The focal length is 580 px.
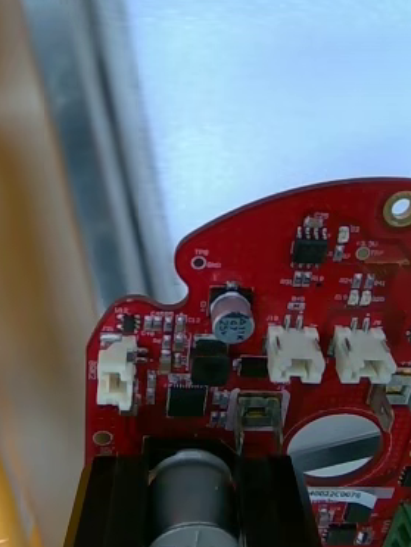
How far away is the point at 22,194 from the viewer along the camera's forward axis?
0.639ft

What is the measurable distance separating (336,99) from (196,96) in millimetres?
49

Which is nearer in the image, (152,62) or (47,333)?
(152,62)

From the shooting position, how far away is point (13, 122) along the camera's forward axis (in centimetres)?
18.4

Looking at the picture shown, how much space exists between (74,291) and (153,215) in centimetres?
4.2

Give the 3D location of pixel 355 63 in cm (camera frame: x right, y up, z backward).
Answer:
(5.1, 7.1, -18.9)

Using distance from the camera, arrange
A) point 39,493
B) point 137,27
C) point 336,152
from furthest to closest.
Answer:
point 39,493
point 336,152
point 137,27

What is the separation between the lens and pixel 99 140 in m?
0.181

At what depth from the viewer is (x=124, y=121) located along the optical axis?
18.5 centimetres

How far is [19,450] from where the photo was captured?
0.784 ft

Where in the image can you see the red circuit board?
(343, 334)

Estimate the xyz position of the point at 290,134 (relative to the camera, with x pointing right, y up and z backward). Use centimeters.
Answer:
(2.9, 4.8, -19.6)

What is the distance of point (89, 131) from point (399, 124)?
4.26 inches

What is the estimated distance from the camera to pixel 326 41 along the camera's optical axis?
184mm

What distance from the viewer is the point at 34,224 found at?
0.655ft

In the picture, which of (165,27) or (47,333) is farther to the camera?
(47,333)

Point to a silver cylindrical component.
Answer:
(190, 524)

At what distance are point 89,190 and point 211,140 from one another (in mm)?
44

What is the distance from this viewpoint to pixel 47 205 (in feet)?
0.648
